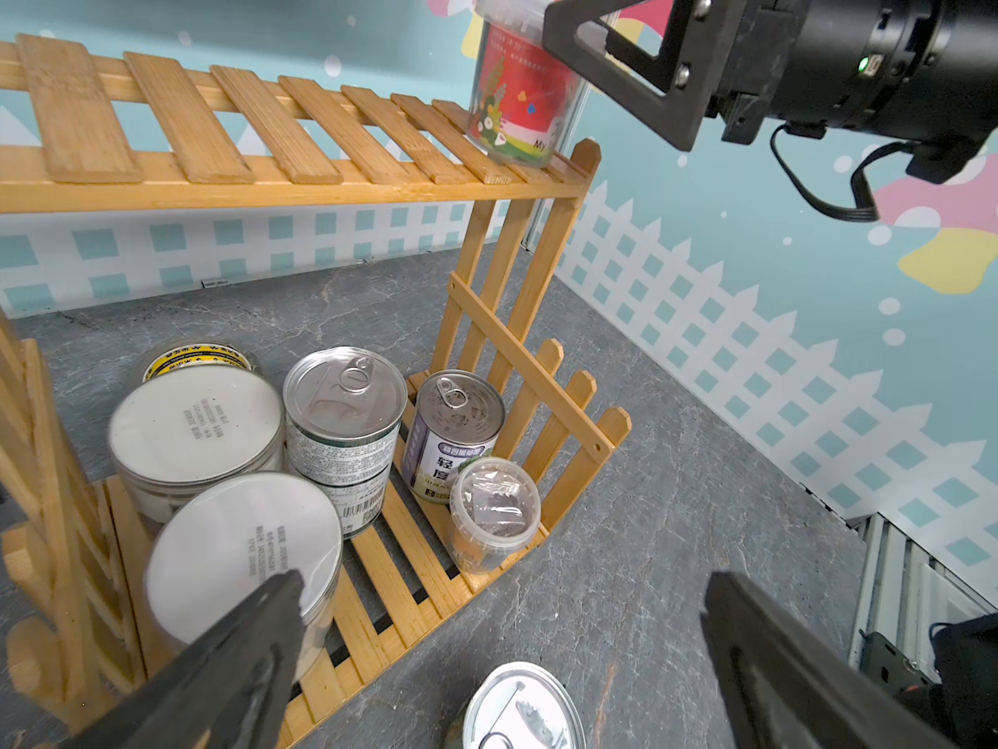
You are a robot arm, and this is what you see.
Question: The purple-labelled tin at pixel 458,428: nearer than 5 inches to the end effector's fingertips? Format: JSON
Answer: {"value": false}

Question: Tell me whether the jaws would still fall short of the lower-tier tub at pixel 493,507 once pushed 4 inches along their axis. Format: JSON
Answer: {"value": true}

Question: What's the distance from my viewpoint to the tall pull-tab tin at pixel 344,396 in inches? Format: JSON
Answer: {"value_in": 10.6}

Question: Can you see if the tall pull-tab tin at pixel 344,396 is left of the fingertips? Format: JSON
Answer: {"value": true}

